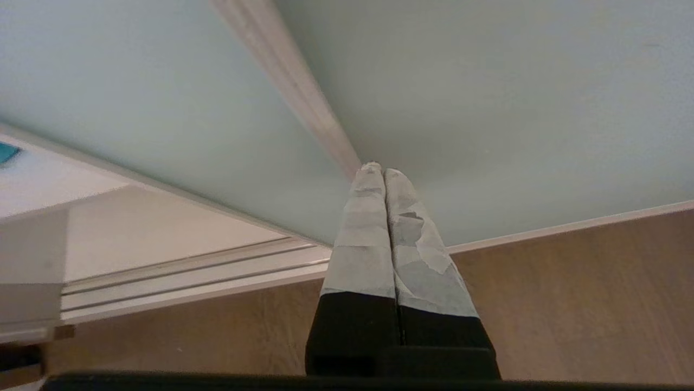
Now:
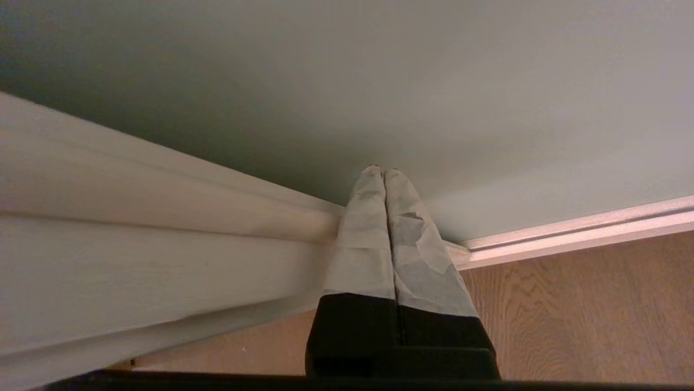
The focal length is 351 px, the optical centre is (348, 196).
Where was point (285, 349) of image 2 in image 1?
[225, 346]
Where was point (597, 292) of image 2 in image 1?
[507, 283]
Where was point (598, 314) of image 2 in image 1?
[508, 301]
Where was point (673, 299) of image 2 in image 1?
[562, 287]
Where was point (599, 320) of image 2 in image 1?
[509, 306]
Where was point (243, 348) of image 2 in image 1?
[180, 348]
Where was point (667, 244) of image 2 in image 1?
[558, 243]
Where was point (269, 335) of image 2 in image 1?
[209, 332]
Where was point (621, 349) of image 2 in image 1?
[524, 330]
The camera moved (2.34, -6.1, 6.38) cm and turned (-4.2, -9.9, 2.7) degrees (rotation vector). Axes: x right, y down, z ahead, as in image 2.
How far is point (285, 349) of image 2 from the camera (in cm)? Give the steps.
Match in image 1: (225, 346)
Lens distortion: small
With the camera's turn undone = (225, 346) rotated by (4.2, 9.9, -2.7) degrees = (298, 315)
Shift in y = 315 - 349 = -34 px
Pixels from centre = 315 - 196 = 119 px
Depth = (focal length × move down - pixels from centre × move ahead) / shift = (351 × (-6.1) - 119 × 6.38) / (-34) = (-2141.1 - 759.22) / (-34) = -2900.32 / (-34) = 85.3 cm
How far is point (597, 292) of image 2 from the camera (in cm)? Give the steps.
Match in image 1: (507, 283)
Lens distortion: small
With the camera's turn undone = (507, 283) rotated by (4.2, 9.9, -2.7) degrees = (588, 254)
Shift in y = 254 - 292 = -38 px
Pixels from centre = 254 - 196 = 58 px
Depth = (focal length × move down - pixels from centre × move ahead) / shift = (351 × (-6.1) - 58 × 6.38) / (-38) = (-2141.1 - 370.04) / (-38) = -2511.14 / (-38) = 66.1 cm
